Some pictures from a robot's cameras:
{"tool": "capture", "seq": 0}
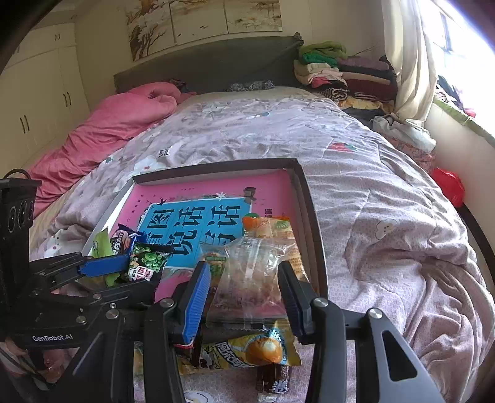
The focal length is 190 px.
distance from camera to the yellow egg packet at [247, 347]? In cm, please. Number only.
11.3
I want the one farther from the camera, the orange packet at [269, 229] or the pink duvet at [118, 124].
pink duvet
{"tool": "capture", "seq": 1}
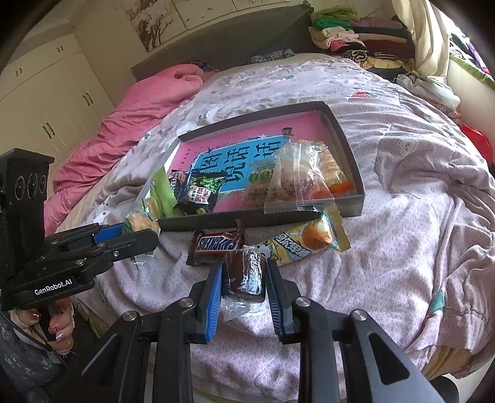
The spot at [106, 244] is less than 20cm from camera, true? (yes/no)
Yes
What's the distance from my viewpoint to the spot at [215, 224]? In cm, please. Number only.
19.6
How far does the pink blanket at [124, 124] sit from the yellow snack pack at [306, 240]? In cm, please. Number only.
83.2
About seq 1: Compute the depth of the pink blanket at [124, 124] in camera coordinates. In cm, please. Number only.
61.0
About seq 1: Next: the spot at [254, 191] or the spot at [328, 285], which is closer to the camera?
spot at [328, 285]
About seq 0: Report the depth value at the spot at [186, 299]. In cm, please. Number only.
8.1
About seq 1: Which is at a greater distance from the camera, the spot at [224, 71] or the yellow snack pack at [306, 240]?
spot at [224, 71]
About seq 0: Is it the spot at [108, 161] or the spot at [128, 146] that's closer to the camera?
spot at [108, 161]
